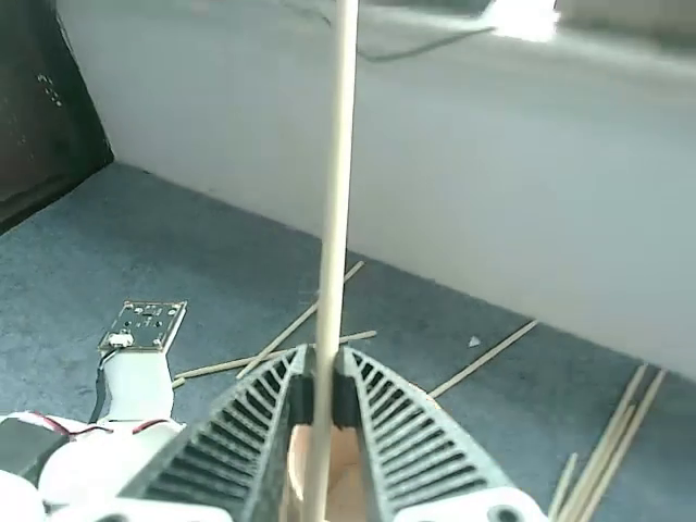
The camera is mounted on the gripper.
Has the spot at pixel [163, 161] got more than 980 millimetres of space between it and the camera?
No
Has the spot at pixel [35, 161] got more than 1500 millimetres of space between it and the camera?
No
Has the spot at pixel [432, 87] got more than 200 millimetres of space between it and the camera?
Yes
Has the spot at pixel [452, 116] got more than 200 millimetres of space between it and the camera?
Yes
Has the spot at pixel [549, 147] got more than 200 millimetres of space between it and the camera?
Yes
